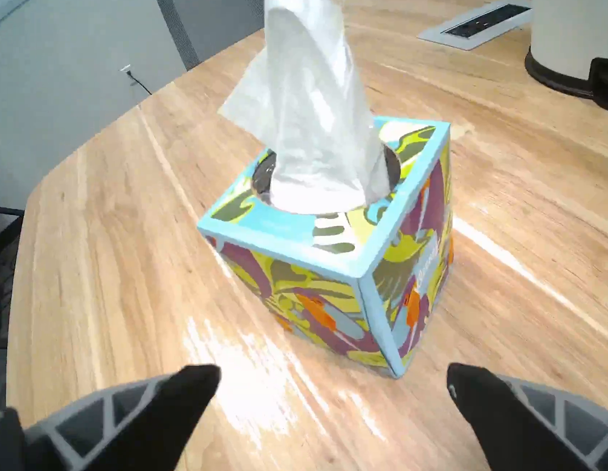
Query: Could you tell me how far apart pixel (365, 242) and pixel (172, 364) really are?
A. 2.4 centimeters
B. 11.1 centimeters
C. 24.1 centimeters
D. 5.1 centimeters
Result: C
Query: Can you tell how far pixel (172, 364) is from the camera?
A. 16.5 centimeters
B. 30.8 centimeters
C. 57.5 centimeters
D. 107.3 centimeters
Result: B
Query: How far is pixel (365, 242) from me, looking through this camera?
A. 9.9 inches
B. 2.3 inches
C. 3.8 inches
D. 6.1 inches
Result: D
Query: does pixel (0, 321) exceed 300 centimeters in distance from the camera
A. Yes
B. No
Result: B
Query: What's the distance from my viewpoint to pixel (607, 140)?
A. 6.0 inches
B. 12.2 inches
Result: B
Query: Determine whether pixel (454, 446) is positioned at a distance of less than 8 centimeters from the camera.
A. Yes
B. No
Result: B
